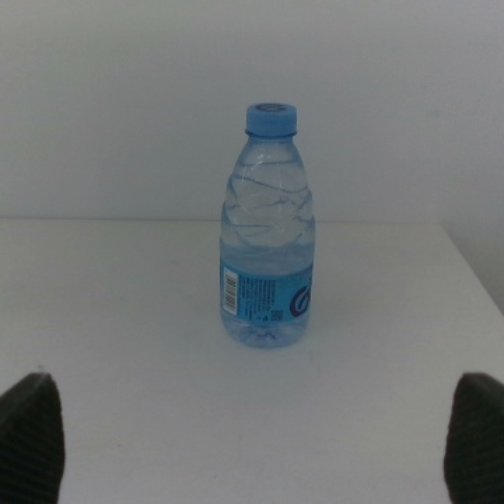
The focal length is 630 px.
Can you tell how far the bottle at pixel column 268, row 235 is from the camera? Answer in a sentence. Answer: The distance from the camera to the bottle at pixel column 268, row 235 comes out to 40.9cm.
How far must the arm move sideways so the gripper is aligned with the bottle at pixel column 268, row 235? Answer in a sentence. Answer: Lining my fingers up with the bottle at pixel column 268, row 235 takes a sideways move of 2.2cm to the right.
